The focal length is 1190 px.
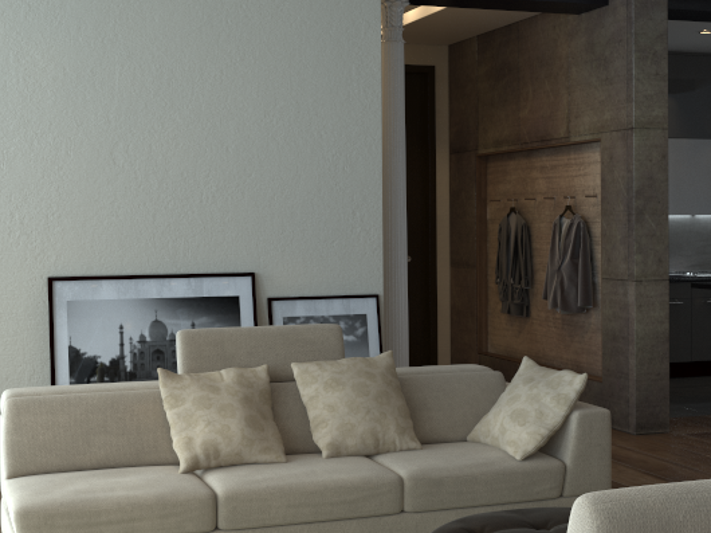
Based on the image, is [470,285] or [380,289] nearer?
[380,289]

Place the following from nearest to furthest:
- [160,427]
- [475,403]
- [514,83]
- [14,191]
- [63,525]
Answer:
[63,525], [160,427], [475,403], [14,191], [514,83]

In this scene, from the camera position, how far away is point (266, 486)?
479 centimetres

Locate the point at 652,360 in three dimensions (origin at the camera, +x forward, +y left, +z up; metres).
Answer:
(7.95, -1.98, -0.62)

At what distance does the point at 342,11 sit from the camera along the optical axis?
7137 mm

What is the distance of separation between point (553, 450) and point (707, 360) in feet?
19.5

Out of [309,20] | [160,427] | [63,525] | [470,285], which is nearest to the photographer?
[63,525]

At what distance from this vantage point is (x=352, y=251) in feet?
23.6

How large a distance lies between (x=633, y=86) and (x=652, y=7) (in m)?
0.55

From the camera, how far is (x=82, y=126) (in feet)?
21.8

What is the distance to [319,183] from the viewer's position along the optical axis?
7.12 metres

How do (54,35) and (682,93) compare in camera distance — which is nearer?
(54,35)

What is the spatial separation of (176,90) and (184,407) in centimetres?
236

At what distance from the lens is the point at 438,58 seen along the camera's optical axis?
10533 mm

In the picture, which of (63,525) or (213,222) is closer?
(63,525)

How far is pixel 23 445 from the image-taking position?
4972 mm

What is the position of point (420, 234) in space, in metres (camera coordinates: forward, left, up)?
(10.63, -0.58, 0.29)

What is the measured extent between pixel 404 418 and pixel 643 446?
268cm

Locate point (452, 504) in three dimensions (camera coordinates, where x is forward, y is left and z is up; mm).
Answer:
(5042, -410, -1000)

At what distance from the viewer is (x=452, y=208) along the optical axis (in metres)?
10.6

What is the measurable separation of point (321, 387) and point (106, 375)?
176 centimetres

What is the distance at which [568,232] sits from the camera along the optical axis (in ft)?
28.4

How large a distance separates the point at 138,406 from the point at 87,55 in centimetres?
236
